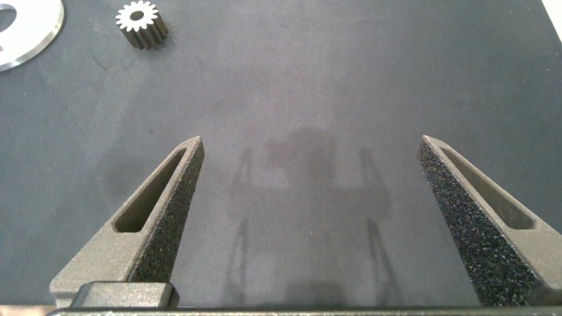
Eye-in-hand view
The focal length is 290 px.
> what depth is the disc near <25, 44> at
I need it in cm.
29.5
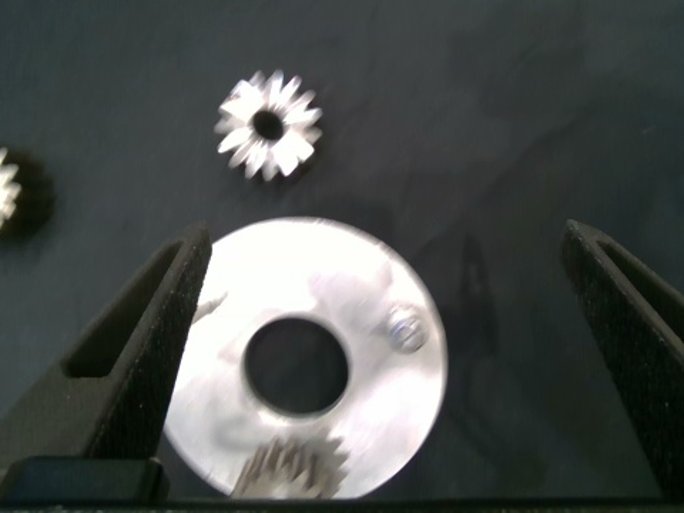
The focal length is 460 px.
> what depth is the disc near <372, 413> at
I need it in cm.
21.7
